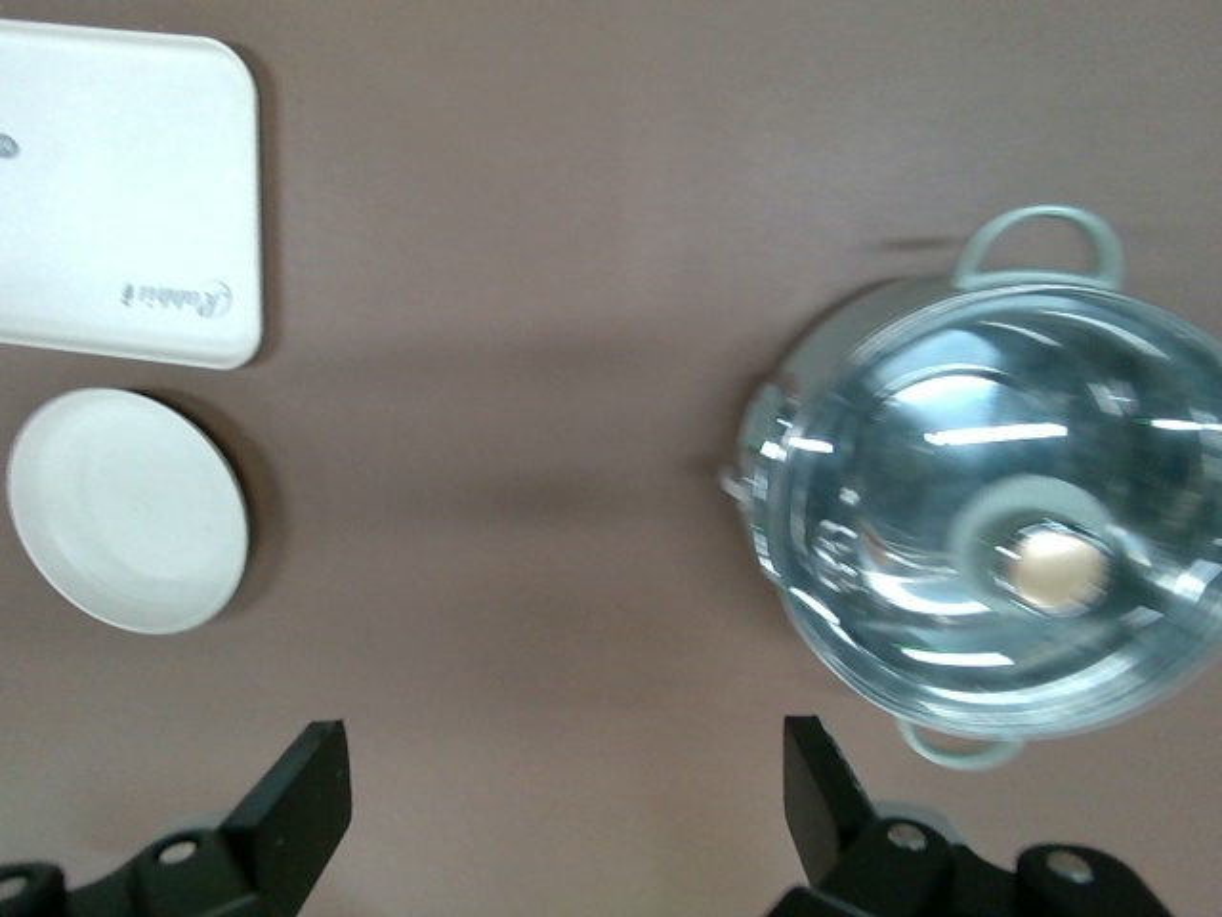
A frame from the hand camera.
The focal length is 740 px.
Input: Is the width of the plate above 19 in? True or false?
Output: False.
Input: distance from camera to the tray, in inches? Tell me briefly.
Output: Depth: 20.7 in.
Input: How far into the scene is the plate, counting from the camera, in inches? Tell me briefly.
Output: Close to 23.3 in.
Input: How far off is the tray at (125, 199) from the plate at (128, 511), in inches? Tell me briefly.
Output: Around 9.5 in, point to point.
